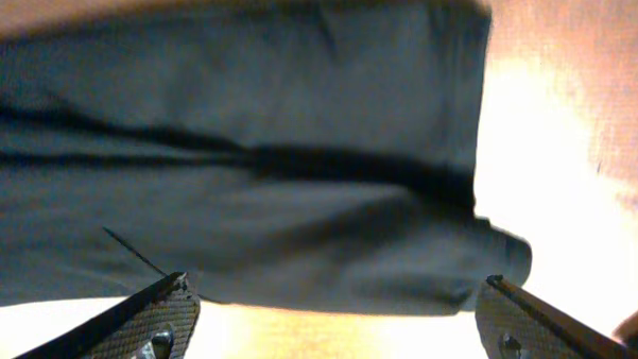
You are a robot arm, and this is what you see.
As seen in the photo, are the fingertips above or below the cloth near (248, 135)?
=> below
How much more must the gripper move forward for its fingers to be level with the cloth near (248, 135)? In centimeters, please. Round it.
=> 8 centimetres
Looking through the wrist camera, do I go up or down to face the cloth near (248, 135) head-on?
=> up
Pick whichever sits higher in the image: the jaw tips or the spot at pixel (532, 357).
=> the jaw tips
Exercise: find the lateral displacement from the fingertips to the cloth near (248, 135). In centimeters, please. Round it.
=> left by 4 centimetres
